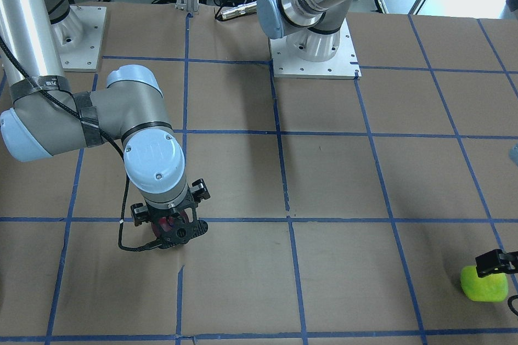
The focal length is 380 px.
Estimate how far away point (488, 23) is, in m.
1.22
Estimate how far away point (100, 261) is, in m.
0.80
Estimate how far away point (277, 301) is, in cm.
77.4
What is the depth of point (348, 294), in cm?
79.2
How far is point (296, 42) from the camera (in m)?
1.09
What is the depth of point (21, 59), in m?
0.51
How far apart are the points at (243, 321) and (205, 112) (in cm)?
51.6
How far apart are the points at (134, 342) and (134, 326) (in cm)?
3.0
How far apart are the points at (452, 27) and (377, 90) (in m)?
0.40
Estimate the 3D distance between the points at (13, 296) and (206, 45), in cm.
80.5
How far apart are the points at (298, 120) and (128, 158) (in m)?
0.62
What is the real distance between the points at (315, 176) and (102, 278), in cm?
53.3
